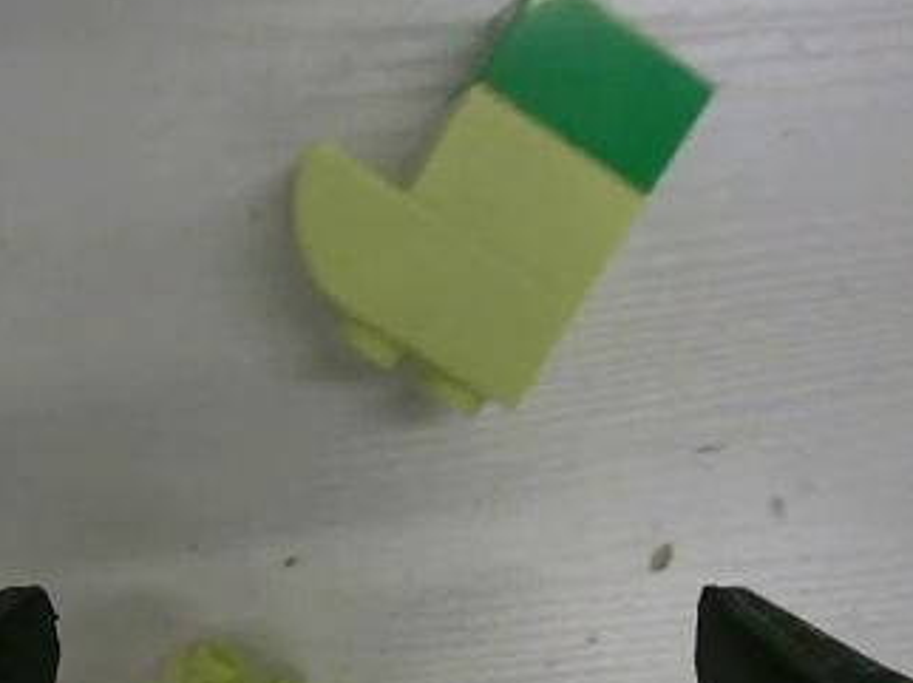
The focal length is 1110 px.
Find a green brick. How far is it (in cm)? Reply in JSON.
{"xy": [568, 63], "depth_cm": 16.2}
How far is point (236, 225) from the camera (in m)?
0.19
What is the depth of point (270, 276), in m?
0.19
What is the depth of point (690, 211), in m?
0.20
